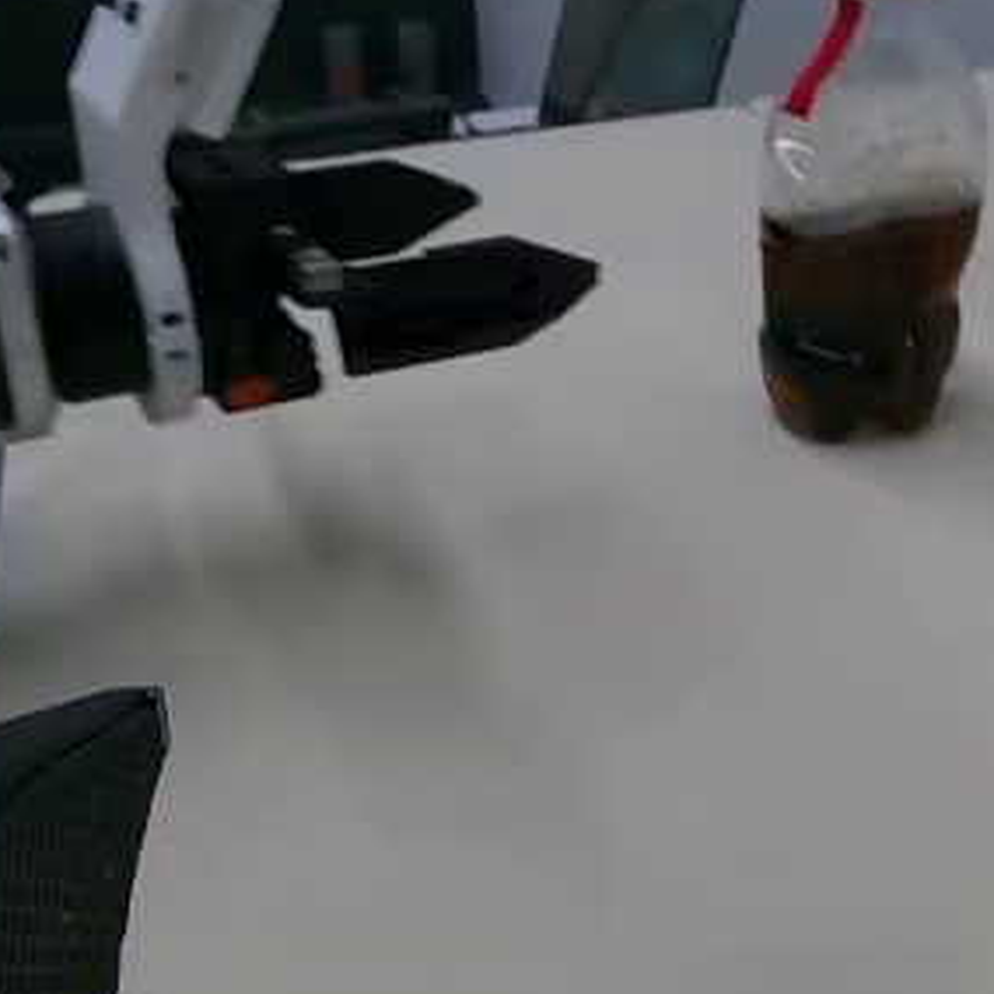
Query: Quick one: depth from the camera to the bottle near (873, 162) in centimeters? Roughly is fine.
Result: 39
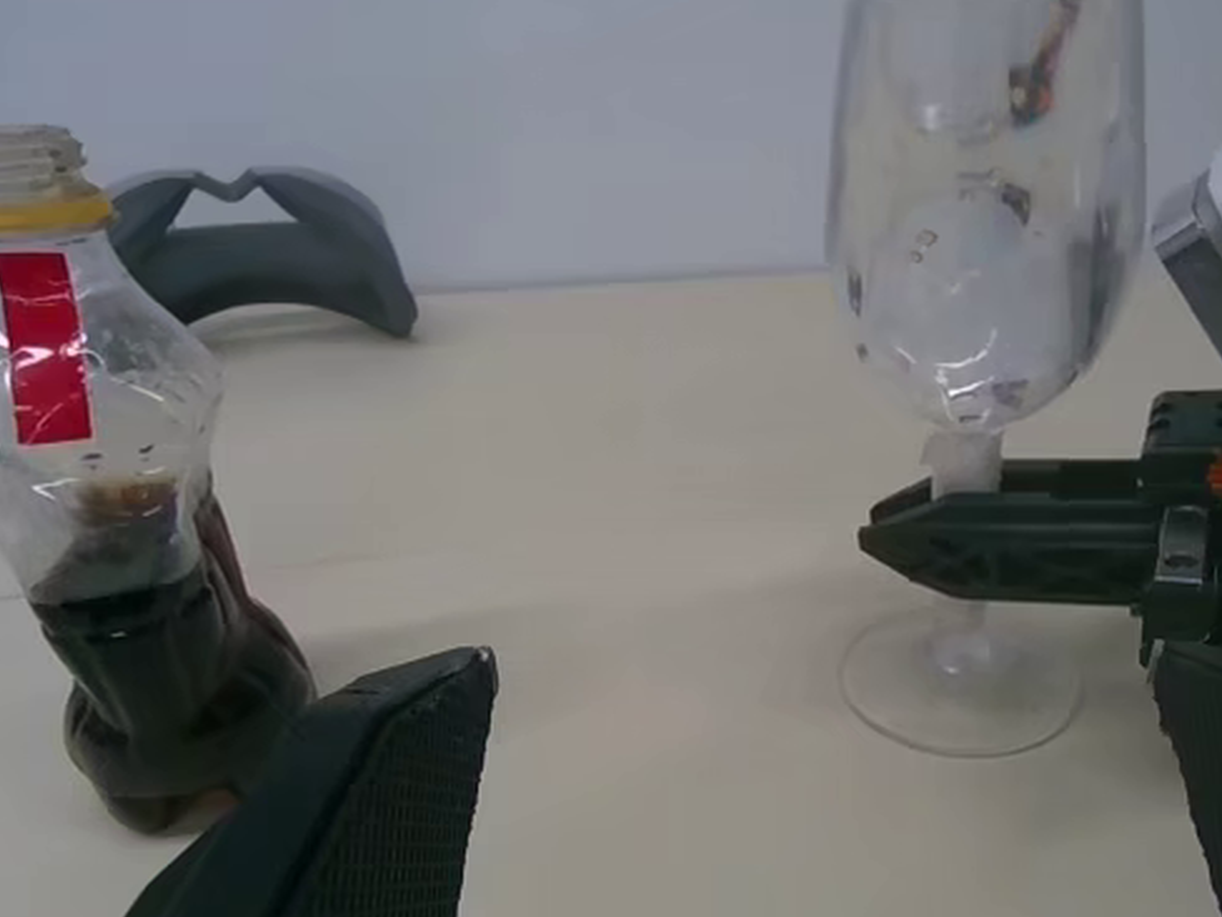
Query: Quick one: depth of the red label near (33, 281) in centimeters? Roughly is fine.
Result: 19
